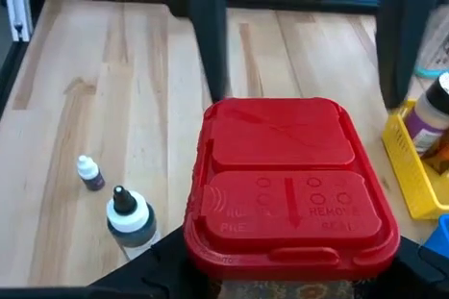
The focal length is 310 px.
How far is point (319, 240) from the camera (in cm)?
6.3
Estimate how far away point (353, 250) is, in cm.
6.4
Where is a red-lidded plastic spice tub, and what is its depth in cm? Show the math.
Location: (293, 234)
Edge pixels: (185, 223), (395, 221)
Apparent size = sqrt((395 - 185)^2 + (223 - 221)^2) = 210 px
Real size ≈ 4.6 cm
Depth = focal length * real size / apparent size = 310 * 4.6 / 210 = 6.8 cm
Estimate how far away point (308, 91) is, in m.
0.453
